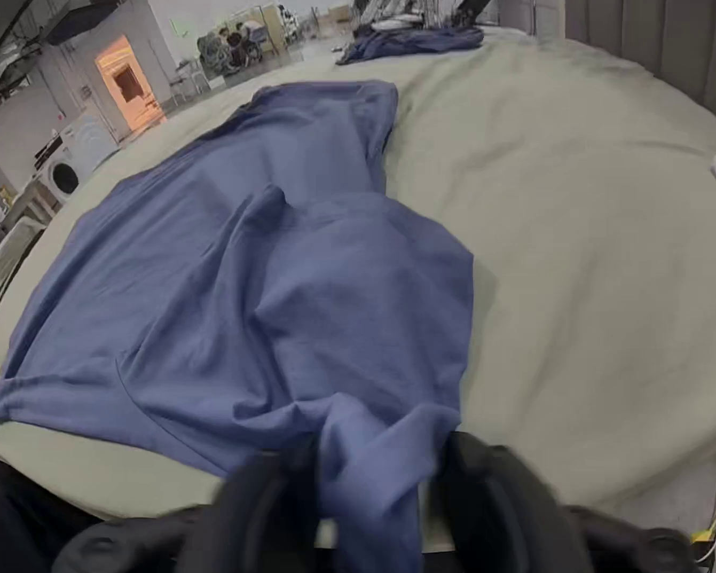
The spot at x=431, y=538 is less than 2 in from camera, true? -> no
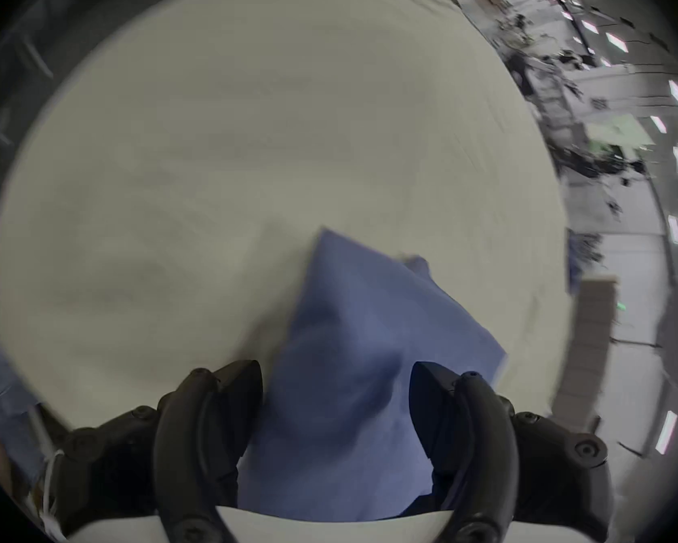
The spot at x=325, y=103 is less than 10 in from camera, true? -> yes
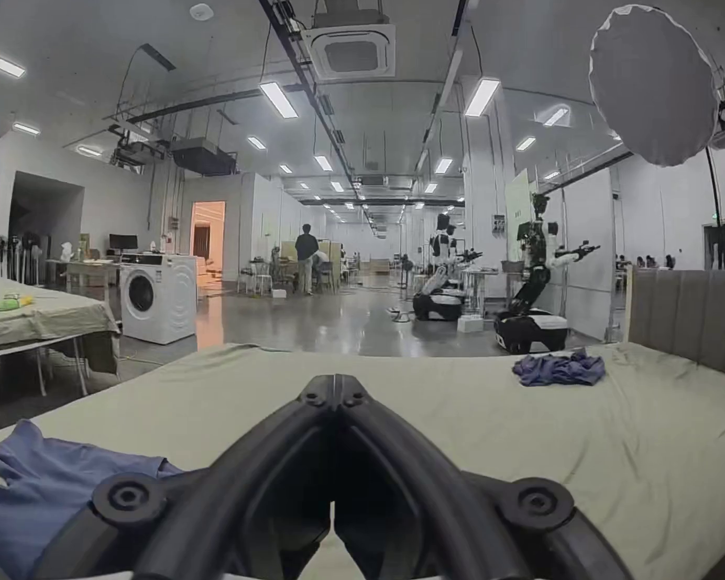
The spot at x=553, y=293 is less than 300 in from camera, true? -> yes
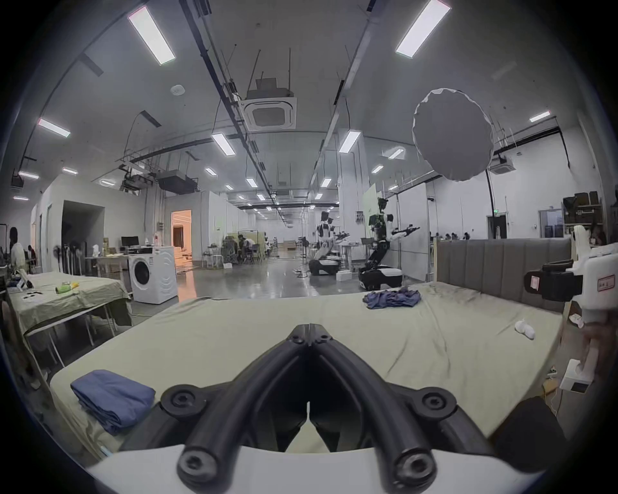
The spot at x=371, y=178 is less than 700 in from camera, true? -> yes
